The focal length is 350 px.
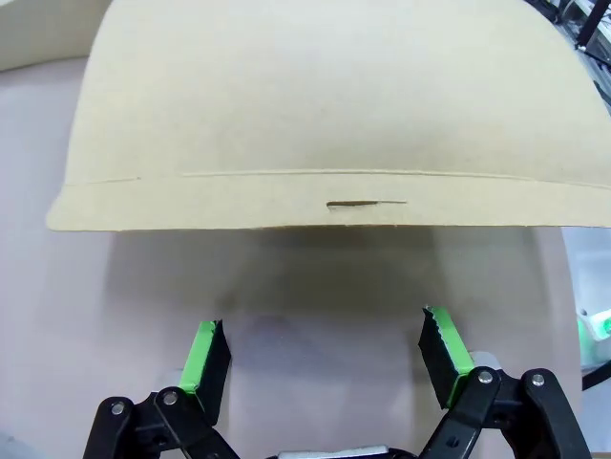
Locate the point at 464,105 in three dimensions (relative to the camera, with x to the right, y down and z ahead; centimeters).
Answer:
(6.1, -4.9, 11.7)

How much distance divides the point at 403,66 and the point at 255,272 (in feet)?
0.375

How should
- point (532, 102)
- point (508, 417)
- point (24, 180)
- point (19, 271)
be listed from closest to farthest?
point (508, 417) → point (532, 102) → point (19, 271) → point (24, 180)

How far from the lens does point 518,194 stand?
106mm

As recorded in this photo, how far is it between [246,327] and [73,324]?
0.308 feet

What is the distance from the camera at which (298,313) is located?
159 mm

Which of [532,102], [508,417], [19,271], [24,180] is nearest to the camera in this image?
[508,417]

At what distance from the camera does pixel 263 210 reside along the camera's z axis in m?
0.104

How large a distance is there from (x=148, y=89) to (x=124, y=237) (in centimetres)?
8.5

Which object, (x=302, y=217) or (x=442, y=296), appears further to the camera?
(x=442, y=296)

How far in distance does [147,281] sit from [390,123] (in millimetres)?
134

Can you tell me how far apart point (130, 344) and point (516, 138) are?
0.630ft

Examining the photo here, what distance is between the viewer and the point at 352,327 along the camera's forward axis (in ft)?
0.520

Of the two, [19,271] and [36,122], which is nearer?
[19,271]

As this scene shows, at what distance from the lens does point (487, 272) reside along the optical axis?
0.569ft

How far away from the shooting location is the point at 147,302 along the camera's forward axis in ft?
0.512

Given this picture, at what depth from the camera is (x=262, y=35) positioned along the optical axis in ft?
0.410

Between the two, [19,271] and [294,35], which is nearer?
[294,35]

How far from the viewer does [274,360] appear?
14.9cm

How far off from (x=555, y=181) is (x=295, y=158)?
0.101 meters

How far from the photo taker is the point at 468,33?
127 millimetres

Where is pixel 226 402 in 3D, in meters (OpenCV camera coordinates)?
(-0.035, 0.075, 0.140)

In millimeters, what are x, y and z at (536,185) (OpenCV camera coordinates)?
(86, -18, 108)
